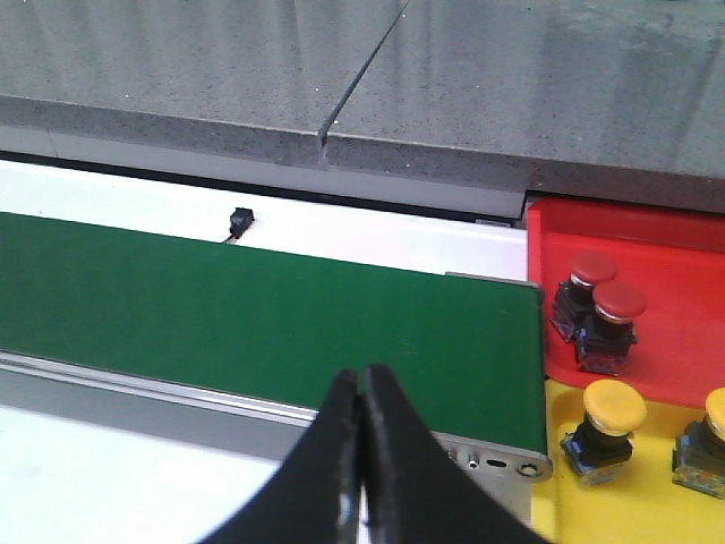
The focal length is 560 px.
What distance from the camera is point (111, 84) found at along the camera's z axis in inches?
27.24

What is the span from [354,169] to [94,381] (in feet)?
1.119

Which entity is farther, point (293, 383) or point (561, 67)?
point (561, 67)

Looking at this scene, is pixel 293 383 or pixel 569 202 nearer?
pixel 293 383

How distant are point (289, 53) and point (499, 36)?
0.312 m

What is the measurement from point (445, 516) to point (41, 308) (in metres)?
0.448

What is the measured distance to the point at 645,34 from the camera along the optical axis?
0.840 metres

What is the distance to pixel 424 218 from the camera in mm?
637

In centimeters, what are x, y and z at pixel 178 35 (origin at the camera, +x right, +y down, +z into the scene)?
(-26.4, -32.7, 82.3)

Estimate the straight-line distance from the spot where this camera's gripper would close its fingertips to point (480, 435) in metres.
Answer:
0.251

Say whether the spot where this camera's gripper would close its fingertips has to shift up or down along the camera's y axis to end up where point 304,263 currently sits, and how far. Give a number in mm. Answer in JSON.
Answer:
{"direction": "up", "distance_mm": 28}

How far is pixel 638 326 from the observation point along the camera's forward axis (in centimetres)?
50.1

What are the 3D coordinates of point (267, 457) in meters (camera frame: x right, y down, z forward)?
(-0.067, 0.146, 0.414)

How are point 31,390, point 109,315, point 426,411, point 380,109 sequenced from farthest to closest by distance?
point 380,109 > point 31,390 > point 109,315 > point 426,411

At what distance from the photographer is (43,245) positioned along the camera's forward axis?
49.4 centimetres

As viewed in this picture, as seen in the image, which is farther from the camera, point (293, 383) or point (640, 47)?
point (640, 47)

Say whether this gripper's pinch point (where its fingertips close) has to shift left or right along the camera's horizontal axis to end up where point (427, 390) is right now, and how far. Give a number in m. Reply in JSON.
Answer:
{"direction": "right", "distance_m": 0.043}

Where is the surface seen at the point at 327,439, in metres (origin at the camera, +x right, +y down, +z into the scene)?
(-0.005, 0.027, 0.084)

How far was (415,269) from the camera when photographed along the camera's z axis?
0.571 metres

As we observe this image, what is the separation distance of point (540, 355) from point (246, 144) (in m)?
0.394

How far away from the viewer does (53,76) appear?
71.2cm

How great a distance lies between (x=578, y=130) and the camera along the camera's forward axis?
59.8 centimetres

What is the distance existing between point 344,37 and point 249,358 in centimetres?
58.3

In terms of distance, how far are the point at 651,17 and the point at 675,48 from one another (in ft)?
0.470

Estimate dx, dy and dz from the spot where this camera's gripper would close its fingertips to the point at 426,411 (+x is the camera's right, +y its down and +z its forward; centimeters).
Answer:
(4.0, 6.6, 24.2)

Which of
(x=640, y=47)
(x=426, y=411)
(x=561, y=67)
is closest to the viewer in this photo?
(x=426, y=411)

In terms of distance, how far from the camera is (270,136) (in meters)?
0.610
